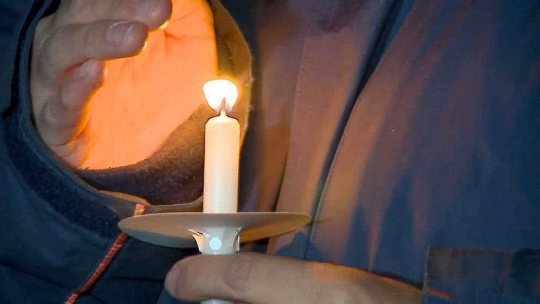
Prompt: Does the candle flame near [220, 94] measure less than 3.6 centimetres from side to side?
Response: yes

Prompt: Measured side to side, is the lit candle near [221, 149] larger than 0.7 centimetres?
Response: yes

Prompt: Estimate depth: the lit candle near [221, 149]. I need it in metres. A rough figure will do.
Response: The camera is 0.40 metres from the lit candle near [221, 149].

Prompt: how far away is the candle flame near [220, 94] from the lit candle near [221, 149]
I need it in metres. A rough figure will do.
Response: I get 0.03 metres.

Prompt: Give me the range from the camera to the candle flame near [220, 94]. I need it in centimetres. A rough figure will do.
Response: Its depth is about 41 centimetres.

